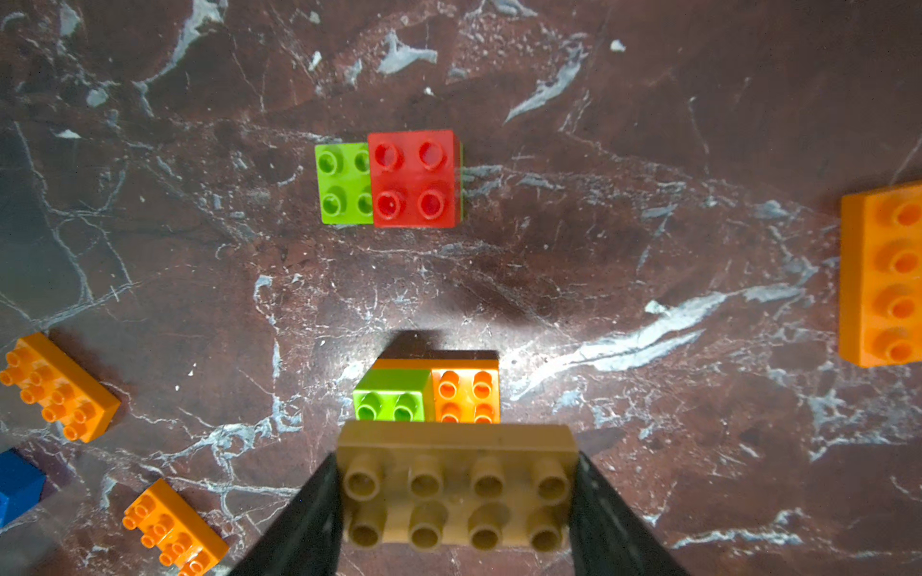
[request] Find which of the tan oblong studded plastic brick at x=468, y=485 and the lime green block at x=344, y=178 lies farther from the camera.
A) the lime green block
B) the tan oblong studded plastic brick
[reply] A)
[request] How long would a straight line from the orange oblong brick at x=174, y=529 to the lime green block at x=344, y=178 be?
A) 9.5 in
B) 41.9 in
C) 20.0 in
D) 87.8 in
[reply] A)
[request] Teleop here, how wide is the tan oblong studded plastic brick at x=468, y=485 so I can set the jaws?
A) 1.3 in
B) 2.7 in
[reply] A)
[request] From where this photo was taken, how far away is the lego at x=84, y=423?
A) 7.8 in
B) 15.8 in
[reply] A)
[request] What's the biggest dimension of the tan oblong studded plastic brick at x=468, y=485?
A) 0.6 in
B) 1.2 in
C) 2.3 in
D) 0.3 in
[reply] C)
[request] Camera distance of the orange oblong brick at x=174, y=529?
A) 8.2 in
B) 5.5 in
[reply] A)
